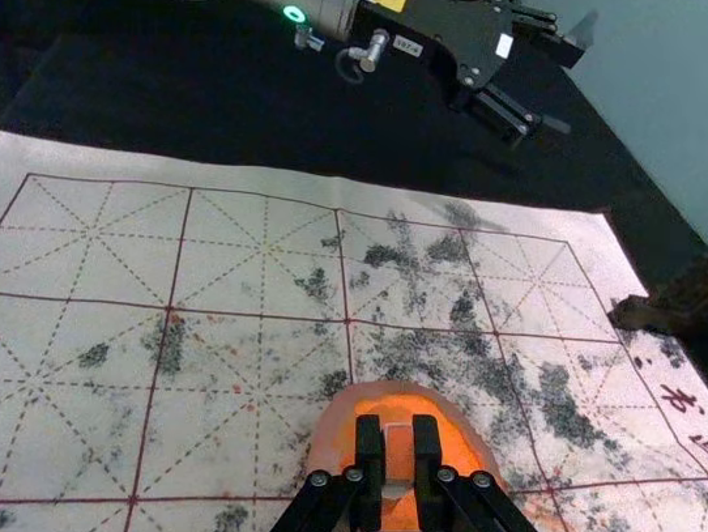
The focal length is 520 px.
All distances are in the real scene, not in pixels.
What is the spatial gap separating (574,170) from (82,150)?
0.427 meters

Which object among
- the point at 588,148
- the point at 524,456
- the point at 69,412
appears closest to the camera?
the point at 69,412

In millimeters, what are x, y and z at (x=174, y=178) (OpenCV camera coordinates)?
(-121, -59, 350)

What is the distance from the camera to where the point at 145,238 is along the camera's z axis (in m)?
0.307

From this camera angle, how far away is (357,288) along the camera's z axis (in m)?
0.321

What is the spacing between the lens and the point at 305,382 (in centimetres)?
26.8

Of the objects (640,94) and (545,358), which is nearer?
(545,358)

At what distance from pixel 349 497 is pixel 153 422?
13.1cm

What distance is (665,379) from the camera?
32.9 cm

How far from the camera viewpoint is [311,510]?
0.132m

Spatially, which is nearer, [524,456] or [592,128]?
[524,456]

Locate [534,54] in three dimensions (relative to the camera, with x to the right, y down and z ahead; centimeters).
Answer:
(25.9, -30.2, 72.2)

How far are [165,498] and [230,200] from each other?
0.193 metres

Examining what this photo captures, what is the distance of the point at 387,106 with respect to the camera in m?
0.495

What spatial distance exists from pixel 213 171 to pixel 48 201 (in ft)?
0.337

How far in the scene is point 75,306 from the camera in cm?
26.6

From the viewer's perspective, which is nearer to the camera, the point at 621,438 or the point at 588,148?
the point at 621,438

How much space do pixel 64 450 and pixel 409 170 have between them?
1.017ft

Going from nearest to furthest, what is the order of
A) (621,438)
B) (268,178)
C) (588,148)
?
(621,438), (268,178), (588,148)

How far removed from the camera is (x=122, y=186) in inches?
13.12

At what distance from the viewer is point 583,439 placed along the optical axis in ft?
0.928

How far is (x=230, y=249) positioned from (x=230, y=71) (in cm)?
22.5

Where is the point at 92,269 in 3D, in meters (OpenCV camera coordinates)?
(-0.143, 0.002, 0.284)
